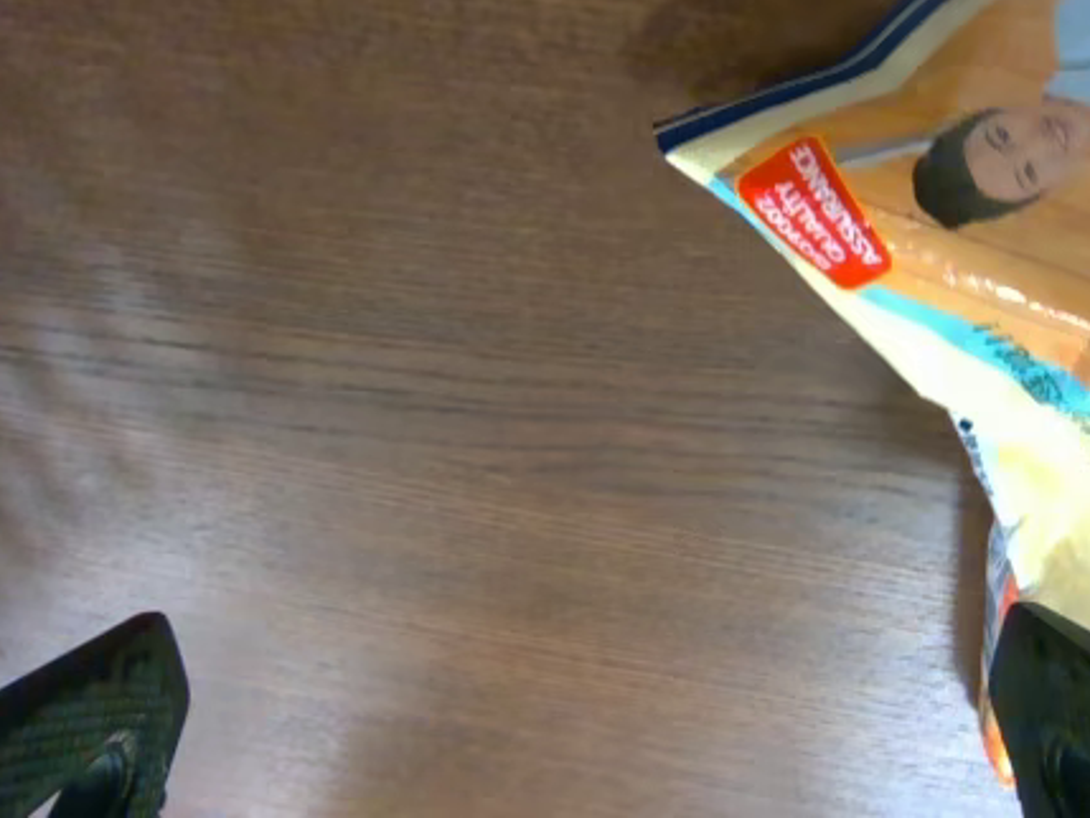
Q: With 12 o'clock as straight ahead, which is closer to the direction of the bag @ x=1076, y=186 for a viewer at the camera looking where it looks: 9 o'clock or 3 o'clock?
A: 3 o'clock
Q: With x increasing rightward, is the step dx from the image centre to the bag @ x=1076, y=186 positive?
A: yes
